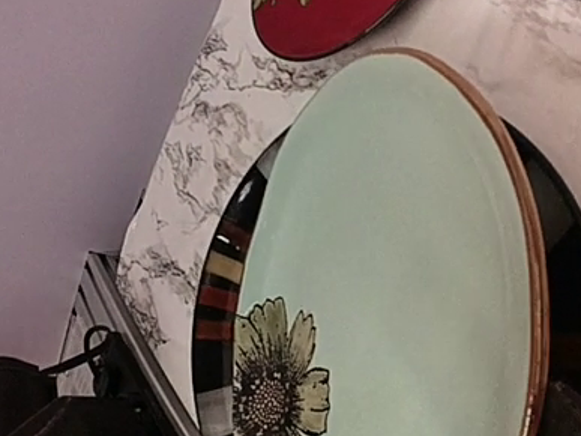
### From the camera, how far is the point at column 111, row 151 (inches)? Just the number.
18.7

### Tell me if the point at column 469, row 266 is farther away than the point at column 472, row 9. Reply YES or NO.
NO

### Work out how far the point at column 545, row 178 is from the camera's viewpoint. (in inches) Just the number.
5.9

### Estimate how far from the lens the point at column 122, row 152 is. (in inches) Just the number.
18.9

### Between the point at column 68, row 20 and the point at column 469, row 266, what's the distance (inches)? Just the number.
16.1

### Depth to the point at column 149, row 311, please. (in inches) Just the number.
15.6

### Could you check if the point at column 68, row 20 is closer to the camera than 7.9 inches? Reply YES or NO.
NO

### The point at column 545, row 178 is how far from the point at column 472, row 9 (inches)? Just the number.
4.1

